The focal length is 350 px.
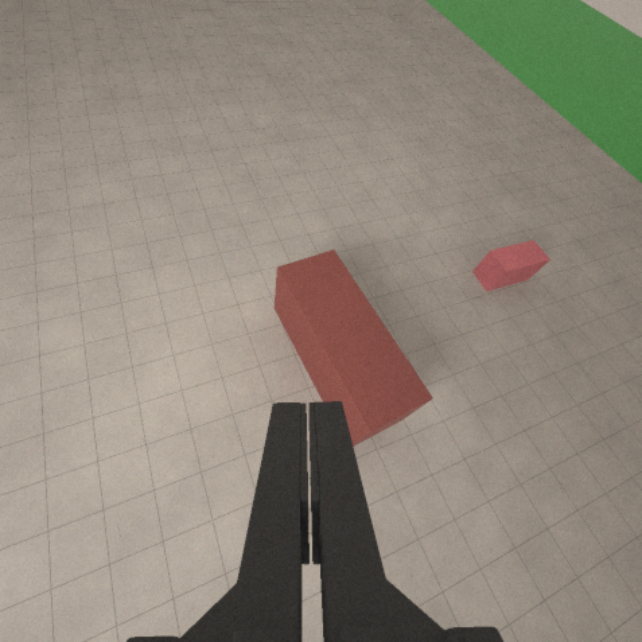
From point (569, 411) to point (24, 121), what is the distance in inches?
27.18

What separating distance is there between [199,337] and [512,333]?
314 mm

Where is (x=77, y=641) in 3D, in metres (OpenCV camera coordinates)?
(-0.146, 0.192, 0.200)

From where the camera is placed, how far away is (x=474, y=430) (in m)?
0.31

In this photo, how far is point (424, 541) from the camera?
25.7 cm

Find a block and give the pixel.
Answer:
(346, 345)

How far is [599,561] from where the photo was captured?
0.27m

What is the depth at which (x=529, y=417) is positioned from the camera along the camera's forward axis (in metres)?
0.32

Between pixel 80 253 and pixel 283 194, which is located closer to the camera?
pixel 80 253

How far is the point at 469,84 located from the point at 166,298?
2.166ft

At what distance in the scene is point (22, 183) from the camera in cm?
36.6

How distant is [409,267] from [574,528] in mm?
270

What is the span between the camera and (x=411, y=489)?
0.27 m

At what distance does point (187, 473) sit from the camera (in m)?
0.25

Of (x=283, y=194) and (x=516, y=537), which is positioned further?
(x=283, y=194)

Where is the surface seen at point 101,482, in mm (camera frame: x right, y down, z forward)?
(-158, 116, 241)

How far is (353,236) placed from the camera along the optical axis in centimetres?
40.3
